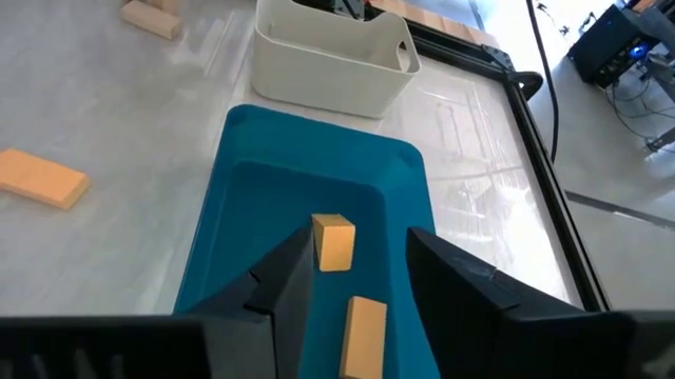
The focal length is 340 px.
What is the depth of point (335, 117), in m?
0.431
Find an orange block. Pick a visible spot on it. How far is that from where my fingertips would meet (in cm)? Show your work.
Where the fingertips would meet: pixel (368, 244), depth ~ 10.9 cm
Orange block: pixel (36, 178), depth ~ 26.1 cm
Forward = object depth - fingertip depth = 26.1 - 10.9 = 15.2 cm
Right of the fingertips ~ -24.2 cm
Down from the fingertips ~ -2.5 cm
Straight-line distance = sqrt(forward**2 + right**2 + down**2) = sqrt(15.2**2 + (-24.2)**2 + (-2.5)**2) = 28.7 cm
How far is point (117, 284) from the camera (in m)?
0.251
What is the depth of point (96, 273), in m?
0.250
